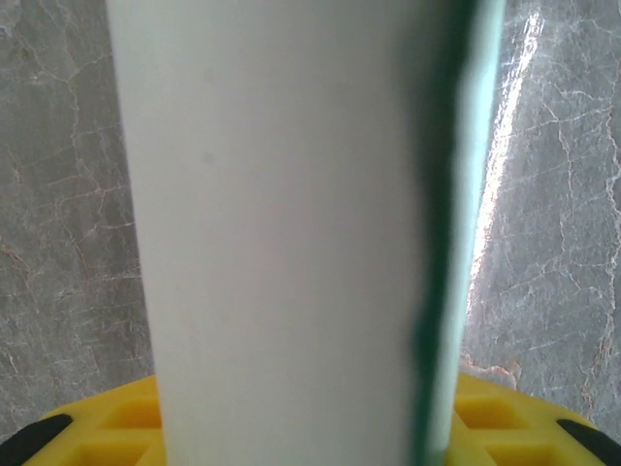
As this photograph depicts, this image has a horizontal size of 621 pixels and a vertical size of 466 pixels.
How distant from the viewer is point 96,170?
0.473ft

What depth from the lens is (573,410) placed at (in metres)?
0.176

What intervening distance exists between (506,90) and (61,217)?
177mm

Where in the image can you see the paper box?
[281, 214]

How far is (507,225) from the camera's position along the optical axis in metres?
0.155

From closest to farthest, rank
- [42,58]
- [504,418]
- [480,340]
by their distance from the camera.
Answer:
[504,418]
[42,58]
[480,340]

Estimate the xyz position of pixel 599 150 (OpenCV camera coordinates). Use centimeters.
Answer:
(11.5, -3.3, 14.9)

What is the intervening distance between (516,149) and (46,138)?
0.588 feet

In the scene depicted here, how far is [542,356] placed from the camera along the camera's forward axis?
17.0 centimetres

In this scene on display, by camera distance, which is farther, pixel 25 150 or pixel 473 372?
pixel 473 372

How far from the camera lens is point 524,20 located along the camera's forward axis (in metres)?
0.137

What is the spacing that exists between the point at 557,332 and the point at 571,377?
0.025 meters

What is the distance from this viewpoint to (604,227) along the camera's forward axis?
15.6 centimetres

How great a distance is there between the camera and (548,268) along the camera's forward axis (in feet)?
0.524

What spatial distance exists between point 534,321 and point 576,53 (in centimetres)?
10.8

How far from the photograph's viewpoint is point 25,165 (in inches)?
5.63

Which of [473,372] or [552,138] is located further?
[473,372]

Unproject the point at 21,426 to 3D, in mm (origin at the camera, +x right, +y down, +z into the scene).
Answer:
(-127, 86, 169)
